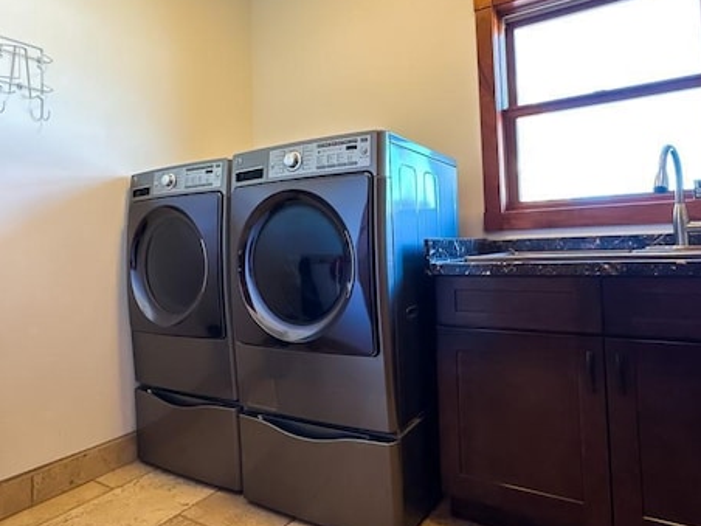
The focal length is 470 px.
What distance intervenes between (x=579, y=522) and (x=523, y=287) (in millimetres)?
667

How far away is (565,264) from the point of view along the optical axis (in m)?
1.30

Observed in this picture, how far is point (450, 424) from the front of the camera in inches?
60.7

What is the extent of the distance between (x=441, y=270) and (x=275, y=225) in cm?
62

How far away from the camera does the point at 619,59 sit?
6.02 feet

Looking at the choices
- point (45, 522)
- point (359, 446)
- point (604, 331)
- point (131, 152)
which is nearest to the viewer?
point (604, 331)

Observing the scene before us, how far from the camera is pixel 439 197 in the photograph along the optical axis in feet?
6.09

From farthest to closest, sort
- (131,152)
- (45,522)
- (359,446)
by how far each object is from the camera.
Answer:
1. (131,152)
2. (45,522)
3. (359,446)

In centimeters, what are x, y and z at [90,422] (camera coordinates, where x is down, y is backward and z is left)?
(65, -212, 107)

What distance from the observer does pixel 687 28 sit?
1.68 metres

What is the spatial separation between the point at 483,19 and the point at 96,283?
2.09 metres

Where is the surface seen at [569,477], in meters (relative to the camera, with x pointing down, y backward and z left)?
(0.61, -1.34, -0.63)

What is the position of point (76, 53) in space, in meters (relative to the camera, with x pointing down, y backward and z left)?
(-0.91, -2.06, 1.16)

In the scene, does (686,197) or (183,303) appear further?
(183,303)

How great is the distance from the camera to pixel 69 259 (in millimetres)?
2047

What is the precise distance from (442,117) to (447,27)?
1.44 ft

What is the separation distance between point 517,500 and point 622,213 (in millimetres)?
1125

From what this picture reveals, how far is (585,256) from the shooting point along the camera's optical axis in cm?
145

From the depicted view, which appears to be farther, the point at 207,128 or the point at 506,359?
the point at 207,128

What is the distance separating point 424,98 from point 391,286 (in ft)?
3.93

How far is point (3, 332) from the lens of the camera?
6.12 ft

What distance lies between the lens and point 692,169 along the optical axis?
5.51 ft

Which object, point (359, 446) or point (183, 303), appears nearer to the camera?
point (359, 446)
